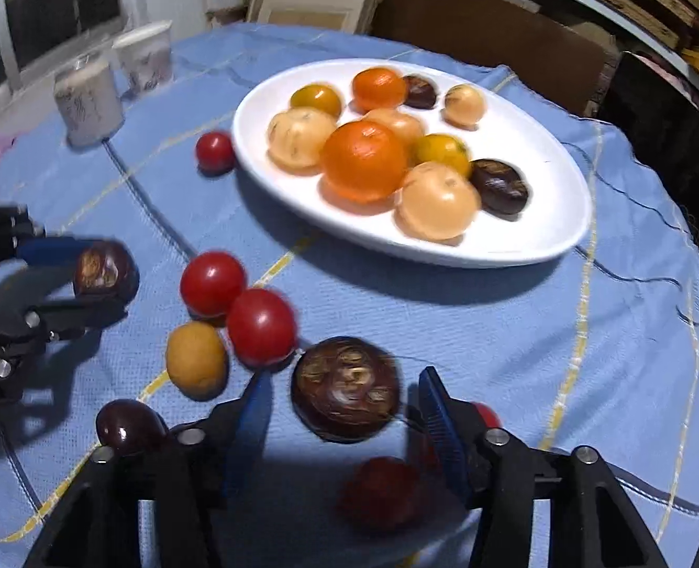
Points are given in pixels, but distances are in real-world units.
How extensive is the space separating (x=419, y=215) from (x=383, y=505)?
5.01 inches

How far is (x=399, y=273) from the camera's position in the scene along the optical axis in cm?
16.6

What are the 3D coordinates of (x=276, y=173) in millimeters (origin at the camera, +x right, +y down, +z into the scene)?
(-43, -66, 180)

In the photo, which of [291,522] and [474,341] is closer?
[291,522]

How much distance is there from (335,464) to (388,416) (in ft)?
0.098

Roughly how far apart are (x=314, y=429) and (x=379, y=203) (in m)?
0.122

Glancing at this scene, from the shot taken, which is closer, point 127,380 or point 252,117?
point 127,380

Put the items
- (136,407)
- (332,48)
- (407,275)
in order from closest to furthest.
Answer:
(136,407), (407,275), (332,48)

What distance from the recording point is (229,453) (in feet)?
0.232

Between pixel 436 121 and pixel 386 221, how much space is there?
152mm

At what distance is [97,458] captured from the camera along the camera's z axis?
0.180 ft

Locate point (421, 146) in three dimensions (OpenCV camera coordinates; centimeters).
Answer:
(4.2, -8.0, 17.4)

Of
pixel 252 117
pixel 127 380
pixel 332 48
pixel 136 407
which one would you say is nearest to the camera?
pixel 136 407

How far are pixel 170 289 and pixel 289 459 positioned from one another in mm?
102

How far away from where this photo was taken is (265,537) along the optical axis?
92 millimetres

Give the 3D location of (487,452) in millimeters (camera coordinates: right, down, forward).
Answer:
(35, 43, 69)

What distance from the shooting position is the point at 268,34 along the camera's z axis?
44.0 cm

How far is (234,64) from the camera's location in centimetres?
33.2

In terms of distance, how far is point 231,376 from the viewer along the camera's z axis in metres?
0.128

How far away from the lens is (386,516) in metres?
0.084

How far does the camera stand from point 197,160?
0.623 feet

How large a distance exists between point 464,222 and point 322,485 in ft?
0.437

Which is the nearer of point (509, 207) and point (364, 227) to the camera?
point (364, 227)
